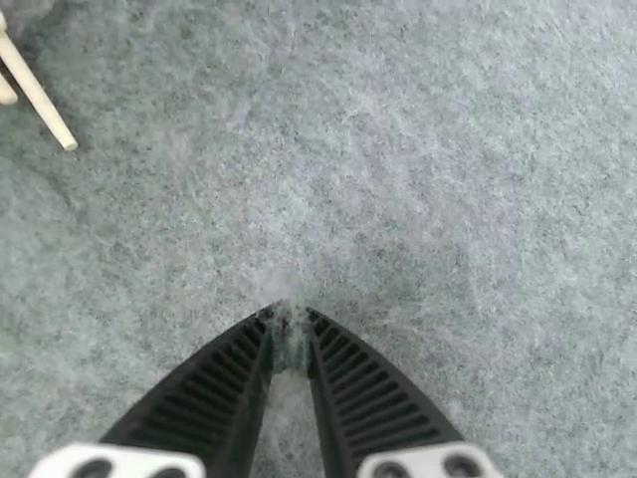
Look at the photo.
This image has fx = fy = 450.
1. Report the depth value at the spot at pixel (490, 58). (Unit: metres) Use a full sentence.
In camera coordinates, the spot at pixel (490, 58) has a depth of 0.247 metres.
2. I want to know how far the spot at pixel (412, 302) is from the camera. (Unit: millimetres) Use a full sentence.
The spot at pixel (412, 302) is at a depth of 185 millimetres.
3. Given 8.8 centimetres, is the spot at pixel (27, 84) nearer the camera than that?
No.
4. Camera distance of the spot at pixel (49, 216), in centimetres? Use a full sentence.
The z-distance from the camera to the spot at pixel (49, 216) is 14.5 centimetres.
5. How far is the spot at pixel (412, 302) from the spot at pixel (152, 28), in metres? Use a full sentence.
A straight line from the spot at pixel (412, 302) to the spot at pixel (152, 28) would be 0.151 metres long.
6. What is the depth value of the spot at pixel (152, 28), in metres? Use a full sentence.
The camera sees the spot at pixel (152, 28) at a depth of 0.177 metres.
